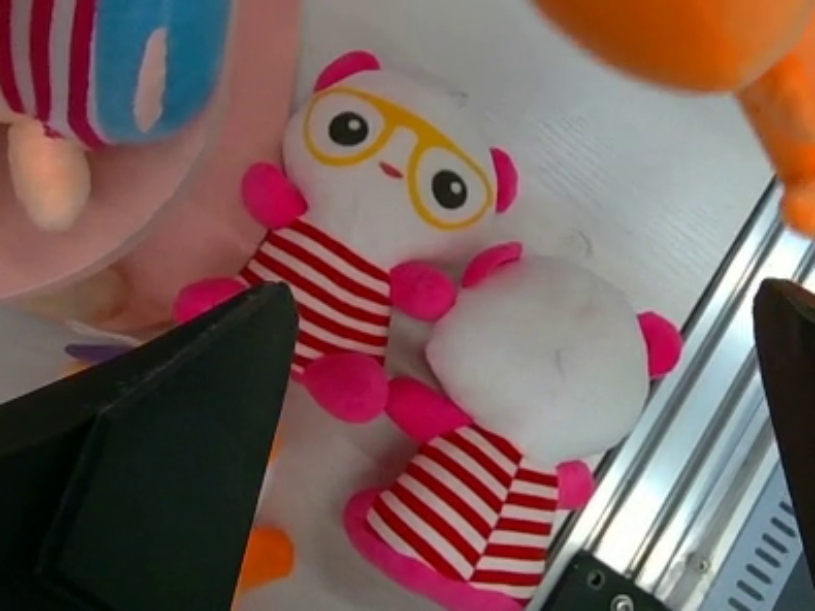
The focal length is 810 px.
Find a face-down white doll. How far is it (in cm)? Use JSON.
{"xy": [537, 364], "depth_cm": 41.0}
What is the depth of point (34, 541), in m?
0.07
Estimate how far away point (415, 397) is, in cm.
42.3
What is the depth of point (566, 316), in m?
0.42
